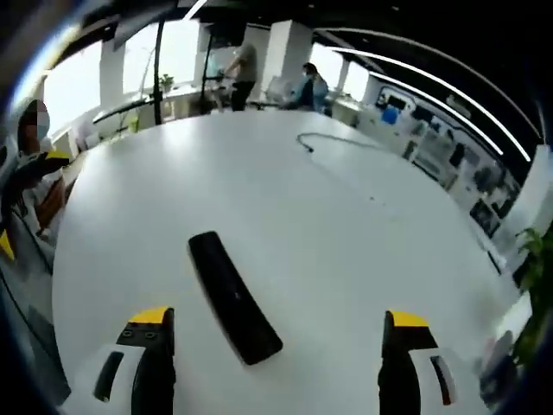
the surface at <284, 268> depth estimate (centimetres): 20.3
closest to lens, the surface at <340, 368> or the surface at <171, 244>: surface at <340, 368>
the surface at <393, 320> distance from viewpoint (centimetres): 7.8
distance from the surface at <294, 295> to the surface at <393, 320> (centimetres): 11.6
